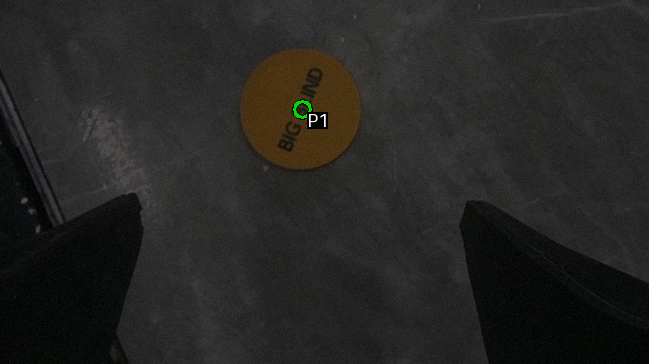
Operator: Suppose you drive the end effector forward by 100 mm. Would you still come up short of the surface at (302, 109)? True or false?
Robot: False.
